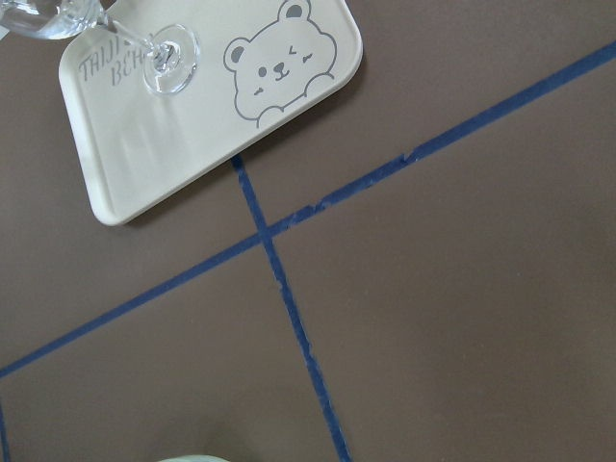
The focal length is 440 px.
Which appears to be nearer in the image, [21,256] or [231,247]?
[231,247]

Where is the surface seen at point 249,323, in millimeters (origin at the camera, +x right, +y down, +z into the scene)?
(-50, 79, 373)

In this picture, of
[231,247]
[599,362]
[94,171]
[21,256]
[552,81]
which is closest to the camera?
[599,362]

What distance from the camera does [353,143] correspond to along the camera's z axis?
34.6 centimetres

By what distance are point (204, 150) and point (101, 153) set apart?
0.14 meters

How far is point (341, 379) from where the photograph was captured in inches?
13.16

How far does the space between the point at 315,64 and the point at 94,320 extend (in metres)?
0.33

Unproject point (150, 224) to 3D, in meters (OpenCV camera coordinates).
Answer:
(-0.153, -0.005, 0.431)

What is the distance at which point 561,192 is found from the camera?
28.2cm

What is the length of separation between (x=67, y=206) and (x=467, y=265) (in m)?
0.42

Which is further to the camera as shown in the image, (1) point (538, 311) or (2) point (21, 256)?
(2) point (21, 256)

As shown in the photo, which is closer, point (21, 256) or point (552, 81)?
point (552, 81)

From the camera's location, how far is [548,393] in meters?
0.28

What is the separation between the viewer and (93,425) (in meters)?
0.44

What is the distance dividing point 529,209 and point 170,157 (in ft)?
1.02

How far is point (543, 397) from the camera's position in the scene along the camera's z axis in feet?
0.91

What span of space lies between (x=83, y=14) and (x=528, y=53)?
1.053 ft

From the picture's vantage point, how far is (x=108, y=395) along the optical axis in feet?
1.43

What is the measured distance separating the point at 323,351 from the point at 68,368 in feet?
0.96

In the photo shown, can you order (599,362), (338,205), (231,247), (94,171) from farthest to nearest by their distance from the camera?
(94,171), (231,247), (338,205), (599,362)

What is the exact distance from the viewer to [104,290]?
45.1 cm

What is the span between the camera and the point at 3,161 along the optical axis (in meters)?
0.55

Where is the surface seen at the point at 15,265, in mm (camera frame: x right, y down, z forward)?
(-341, 41, 517)
